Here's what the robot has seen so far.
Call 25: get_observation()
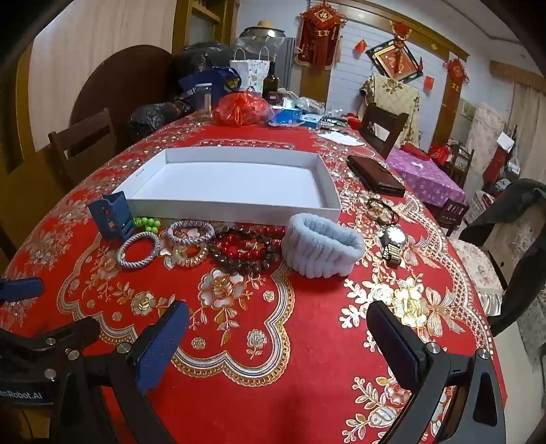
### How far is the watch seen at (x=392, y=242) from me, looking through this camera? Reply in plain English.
About 24.8 cm from the camera.

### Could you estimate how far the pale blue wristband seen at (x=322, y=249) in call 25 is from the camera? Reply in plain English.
Its depth is about 18.5 cm.

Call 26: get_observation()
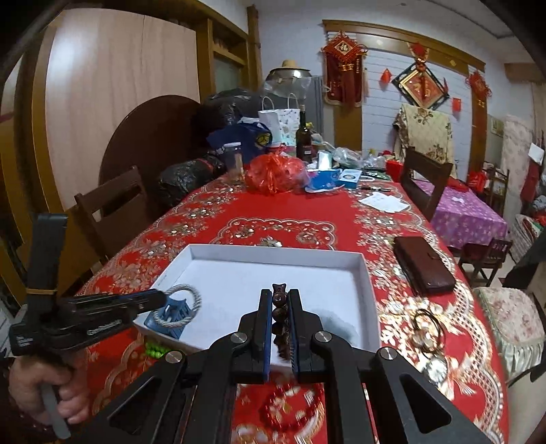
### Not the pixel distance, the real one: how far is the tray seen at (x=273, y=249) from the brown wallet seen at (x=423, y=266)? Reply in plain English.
Around 28.5 cm, point to point.

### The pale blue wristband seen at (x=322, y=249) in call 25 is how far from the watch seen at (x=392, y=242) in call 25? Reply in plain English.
Approximately 12.8 cm.

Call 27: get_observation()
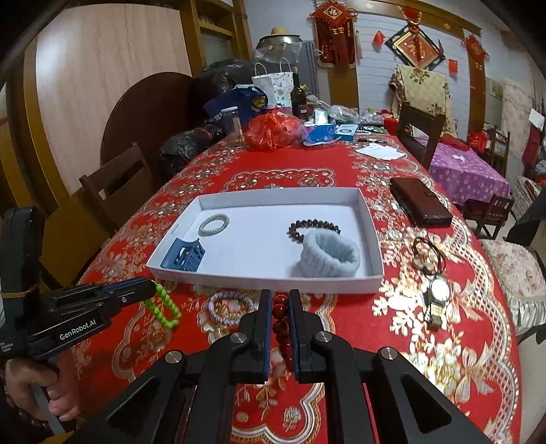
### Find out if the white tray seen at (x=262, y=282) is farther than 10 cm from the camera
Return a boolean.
True

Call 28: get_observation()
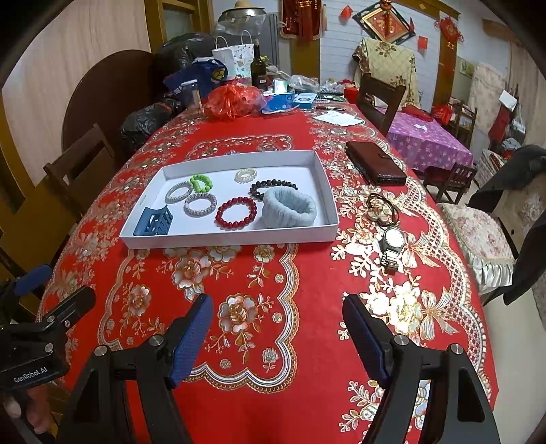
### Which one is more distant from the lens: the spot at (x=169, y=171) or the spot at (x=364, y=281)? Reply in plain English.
The spot at (x=169, y=171) sits farther back.

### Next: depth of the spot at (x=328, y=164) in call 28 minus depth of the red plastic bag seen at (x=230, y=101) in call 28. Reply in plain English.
-21.8 cm.

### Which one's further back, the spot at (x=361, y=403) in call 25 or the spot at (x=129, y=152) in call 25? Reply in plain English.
It would be the spot at (x=129, y=152) in call 25.

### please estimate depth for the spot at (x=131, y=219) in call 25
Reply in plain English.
Estimated at 22.7 cm.

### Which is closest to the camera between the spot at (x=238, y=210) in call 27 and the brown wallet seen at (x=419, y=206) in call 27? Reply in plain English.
The brown wallet seen at (x=419, y=206) in call 27, I think.

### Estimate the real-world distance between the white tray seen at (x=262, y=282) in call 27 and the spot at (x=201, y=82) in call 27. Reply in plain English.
Roughly 149.2 cm.

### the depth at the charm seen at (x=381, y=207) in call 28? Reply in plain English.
It's roughly 31.8 cm from the lens.

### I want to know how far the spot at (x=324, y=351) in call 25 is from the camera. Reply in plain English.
Around 15.4 cm.

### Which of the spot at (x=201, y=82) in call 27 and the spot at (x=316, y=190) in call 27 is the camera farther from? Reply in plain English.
The spot at (x=201, y=82) in call 27, by depth.

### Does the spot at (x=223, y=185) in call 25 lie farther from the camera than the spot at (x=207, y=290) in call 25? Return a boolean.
True

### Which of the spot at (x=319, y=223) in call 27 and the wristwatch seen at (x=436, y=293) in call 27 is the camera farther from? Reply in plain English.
the spot at (x=319, y=223) in call 27

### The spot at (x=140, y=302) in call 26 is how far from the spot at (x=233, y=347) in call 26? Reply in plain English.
About 15.6 cm, straight-line.

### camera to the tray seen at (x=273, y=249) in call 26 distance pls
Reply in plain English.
37.7 cm, roughly.

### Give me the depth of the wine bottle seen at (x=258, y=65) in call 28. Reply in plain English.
Somewhere near 72.8 cm.

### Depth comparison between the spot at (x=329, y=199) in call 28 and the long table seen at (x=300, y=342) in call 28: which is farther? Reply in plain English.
The spot at (x=329, y=199) in call 28, I'd say.

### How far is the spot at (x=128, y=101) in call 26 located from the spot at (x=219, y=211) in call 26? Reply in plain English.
About 100.0 cm, straight-line.

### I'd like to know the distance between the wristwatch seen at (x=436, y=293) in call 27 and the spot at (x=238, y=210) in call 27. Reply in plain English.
Straight line: 37.6 cm.

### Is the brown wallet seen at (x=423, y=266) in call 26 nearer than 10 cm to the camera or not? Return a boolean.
False

